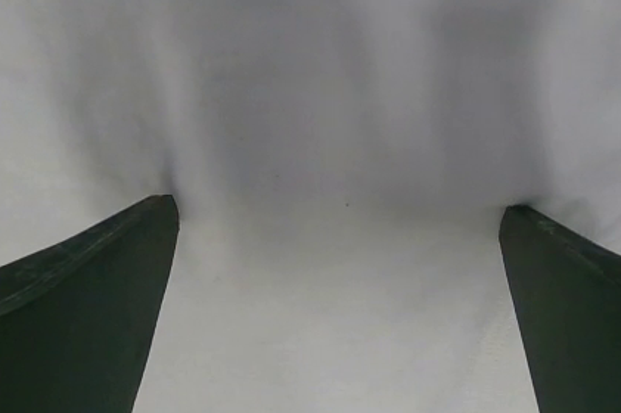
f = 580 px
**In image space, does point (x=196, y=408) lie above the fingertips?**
No.

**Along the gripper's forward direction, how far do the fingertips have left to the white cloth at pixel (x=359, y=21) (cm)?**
About 2.5 cm, forward only.

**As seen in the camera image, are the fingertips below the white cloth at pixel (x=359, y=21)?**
Yes.

